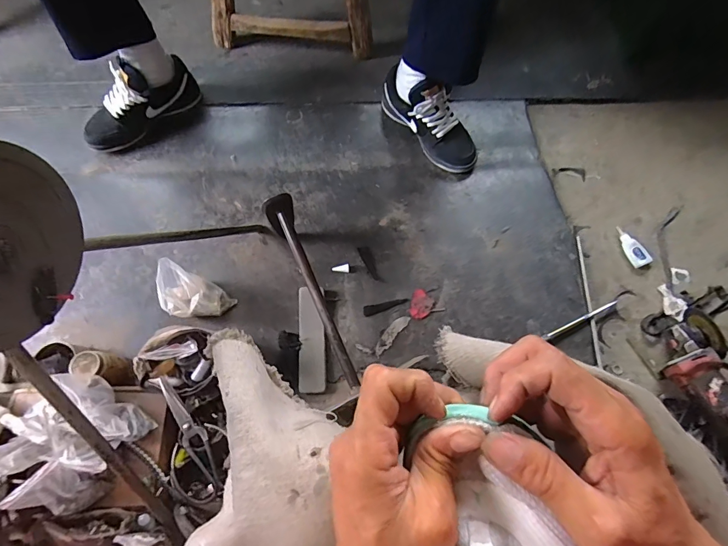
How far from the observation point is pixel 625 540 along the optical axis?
0.18 m

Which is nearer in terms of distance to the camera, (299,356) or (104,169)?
(299,356)

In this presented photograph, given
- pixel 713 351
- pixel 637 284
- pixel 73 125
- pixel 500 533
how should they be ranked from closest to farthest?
pixel 500 533
pixel 713 351
pixel 637 284
pixel 73 125

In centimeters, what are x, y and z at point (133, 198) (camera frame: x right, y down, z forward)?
(-46.2, -15.0, 81.7)

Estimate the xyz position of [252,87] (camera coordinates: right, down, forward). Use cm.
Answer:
(-24.6, -41.1, 90.2)

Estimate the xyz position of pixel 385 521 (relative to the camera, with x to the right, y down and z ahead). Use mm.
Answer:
(10, 123, 201)

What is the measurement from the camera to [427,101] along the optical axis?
77.8 cm

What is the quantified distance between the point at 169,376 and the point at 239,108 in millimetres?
577

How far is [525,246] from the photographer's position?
31.26 inches

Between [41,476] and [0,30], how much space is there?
3.288 feet

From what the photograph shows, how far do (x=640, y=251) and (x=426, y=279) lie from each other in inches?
16.09

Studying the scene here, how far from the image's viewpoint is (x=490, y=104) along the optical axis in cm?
87.5

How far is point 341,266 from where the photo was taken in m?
0.78

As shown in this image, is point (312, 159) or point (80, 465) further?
point (312, 159)

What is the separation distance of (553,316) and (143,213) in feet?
2.64

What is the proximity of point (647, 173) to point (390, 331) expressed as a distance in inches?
24.07

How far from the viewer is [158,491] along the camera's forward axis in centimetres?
57.4

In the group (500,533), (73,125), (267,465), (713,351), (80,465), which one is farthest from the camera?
(73,125)

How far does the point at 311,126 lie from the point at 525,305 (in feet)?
1.86

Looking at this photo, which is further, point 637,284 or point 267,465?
point 637,284

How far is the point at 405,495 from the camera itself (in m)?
0.21

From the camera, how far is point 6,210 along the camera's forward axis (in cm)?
32.7

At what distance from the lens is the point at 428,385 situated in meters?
0.23
